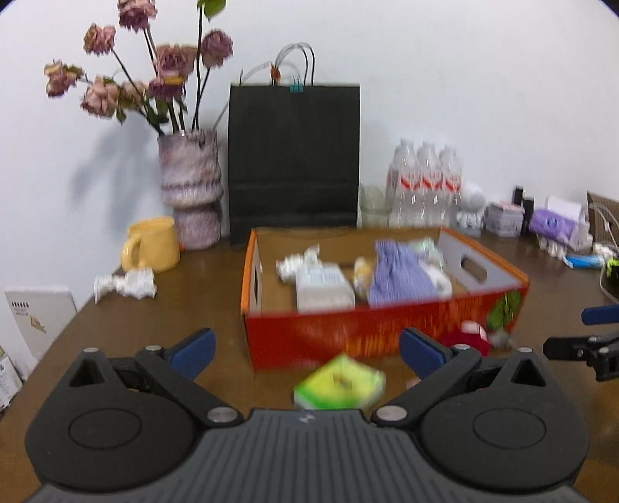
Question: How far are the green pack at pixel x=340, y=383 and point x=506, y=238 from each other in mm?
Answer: ~693 mm

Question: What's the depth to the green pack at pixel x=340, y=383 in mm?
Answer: ~223 mm

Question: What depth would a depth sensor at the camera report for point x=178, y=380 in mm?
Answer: ~72 mm

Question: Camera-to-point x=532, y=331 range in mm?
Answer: ~294 mm

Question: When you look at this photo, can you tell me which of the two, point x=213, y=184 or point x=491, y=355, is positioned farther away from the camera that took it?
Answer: point x=213, y=184

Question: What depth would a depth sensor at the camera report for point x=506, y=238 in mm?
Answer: ~658 mm

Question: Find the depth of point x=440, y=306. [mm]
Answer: ~255 mm

